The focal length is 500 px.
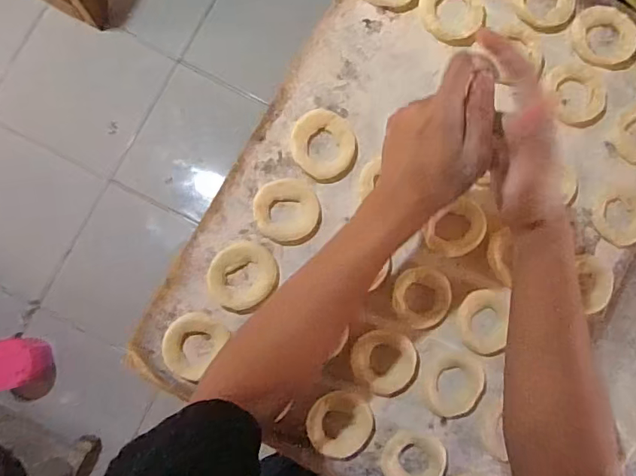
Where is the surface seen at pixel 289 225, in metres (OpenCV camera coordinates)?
(-0.029, -0.012, 0.527)

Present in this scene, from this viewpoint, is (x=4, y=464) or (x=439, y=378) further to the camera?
(x=4, y=464)

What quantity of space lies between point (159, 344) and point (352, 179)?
260mm

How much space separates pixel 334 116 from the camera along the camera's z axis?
540 mm

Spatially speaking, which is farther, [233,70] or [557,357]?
[233,70]

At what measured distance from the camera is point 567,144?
21.31 inches

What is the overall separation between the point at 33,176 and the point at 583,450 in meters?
1.50

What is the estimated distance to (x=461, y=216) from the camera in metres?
0.54

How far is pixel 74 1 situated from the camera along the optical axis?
1.43 m

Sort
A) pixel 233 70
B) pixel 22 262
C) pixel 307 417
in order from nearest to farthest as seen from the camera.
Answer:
pixel 307 417 → pixel 22 262 → pixel 233 70

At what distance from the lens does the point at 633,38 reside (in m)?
0.55

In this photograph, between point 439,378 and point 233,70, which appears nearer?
point 439,378

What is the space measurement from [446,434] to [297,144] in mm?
341

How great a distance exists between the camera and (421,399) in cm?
51.7

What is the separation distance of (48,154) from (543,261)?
1.45 m

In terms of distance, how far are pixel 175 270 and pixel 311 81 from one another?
244mm

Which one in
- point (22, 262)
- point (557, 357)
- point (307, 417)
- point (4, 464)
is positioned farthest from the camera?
point (22, 262)

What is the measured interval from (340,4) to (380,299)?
0.32 m

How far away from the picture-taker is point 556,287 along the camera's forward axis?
0.39 meters

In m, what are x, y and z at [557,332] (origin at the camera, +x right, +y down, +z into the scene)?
(0.193, 0.077, 0.394)

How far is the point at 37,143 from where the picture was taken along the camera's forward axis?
1.47 m

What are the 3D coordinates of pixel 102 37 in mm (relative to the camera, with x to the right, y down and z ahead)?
(-606, -567, 1484)

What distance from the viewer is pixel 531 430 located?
409 millimetres
